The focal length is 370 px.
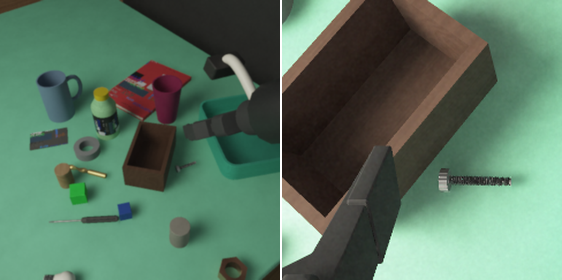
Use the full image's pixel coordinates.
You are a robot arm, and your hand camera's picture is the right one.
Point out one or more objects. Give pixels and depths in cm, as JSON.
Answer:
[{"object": "bolt", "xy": [469, 180], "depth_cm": 22.6}, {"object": "bin", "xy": [365, 98], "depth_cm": 26.4}]

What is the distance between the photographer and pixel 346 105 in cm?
26.7

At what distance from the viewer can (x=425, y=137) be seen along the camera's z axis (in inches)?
8.24

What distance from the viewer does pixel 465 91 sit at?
0.211 meters

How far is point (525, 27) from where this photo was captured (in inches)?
9.65
